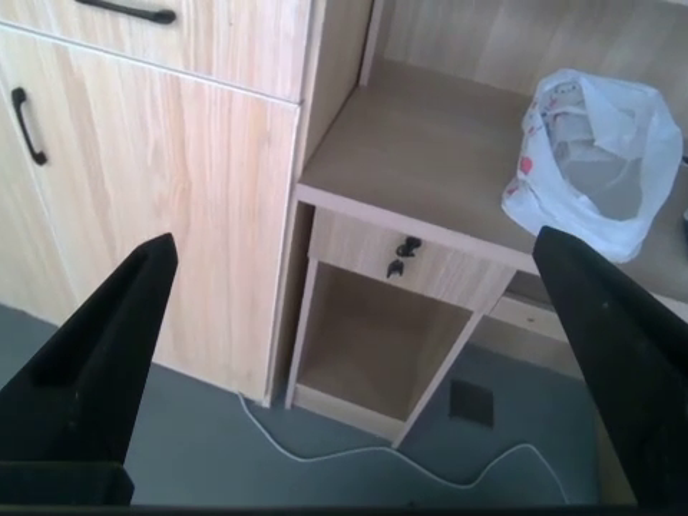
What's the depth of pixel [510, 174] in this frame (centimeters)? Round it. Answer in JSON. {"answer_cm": 69}
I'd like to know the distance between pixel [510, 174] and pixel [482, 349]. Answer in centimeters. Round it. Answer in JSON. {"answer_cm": 66}
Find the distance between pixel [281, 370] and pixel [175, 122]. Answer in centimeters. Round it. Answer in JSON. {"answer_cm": 56}
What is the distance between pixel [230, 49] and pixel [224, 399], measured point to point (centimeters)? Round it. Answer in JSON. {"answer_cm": 77}
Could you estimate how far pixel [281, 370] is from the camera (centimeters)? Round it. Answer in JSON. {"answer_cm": 96}
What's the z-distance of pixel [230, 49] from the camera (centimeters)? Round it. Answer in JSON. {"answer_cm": 50}
